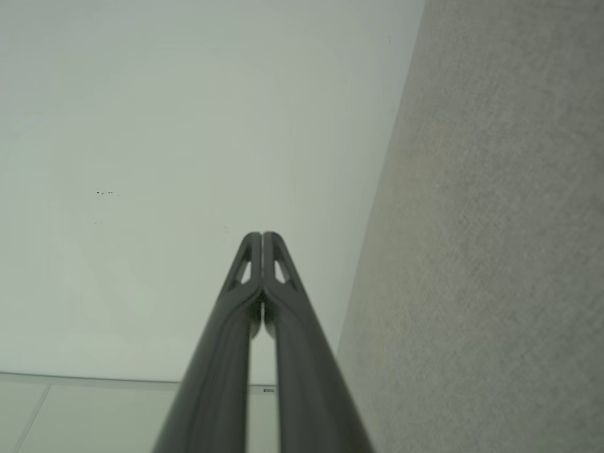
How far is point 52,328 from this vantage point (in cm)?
78.6

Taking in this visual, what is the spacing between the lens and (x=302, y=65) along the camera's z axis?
51.3cm

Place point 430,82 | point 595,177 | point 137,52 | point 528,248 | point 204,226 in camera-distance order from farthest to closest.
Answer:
point 204,226 > point 137,52 > point 430,82 > point 528,248 > point 595,177

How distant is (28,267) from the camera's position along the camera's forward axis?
0.677 meters

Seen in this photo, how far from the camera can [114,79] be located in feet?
1.638

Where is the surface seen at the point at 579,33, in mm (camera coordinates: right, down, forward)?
(122, -85, 150)

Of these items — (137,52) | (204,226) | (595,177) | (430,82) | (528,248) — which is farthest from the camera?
(204,226)

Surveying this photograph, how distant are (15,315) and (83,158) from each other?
0.536m

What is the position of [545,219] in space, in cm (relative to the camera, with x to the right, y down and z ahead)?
(11.7, -0.4, 16.8)

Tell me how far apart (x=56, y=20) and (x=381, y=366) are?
26.58 inches

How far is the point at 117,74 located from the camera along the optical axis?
1.626 feet

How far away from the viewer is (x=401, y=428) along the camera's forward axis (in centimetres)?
32.3

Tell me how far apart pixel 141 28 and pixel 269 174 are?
1.040 feet

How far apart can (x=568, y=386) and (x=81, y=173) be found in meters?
0.712

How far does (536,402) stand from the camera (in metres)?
0.172

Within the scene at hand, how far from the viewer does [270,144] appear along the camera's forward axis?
22.94 inches

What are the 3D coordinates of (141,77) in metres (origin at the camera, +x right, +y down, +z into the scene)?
(-0.267, -0.251, 0.502)

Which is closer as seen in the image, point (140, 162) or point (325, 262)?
point (140, 162)

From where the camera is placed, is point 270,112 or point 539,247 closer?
point 539,247

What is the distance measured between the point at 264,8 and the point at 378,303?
44.5 centimetres

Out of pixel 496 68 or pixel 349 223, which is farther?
pixel 349 223

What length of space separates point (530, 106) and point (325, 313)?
720 mm

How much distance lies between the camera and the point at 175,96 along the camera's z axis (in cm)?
52.5
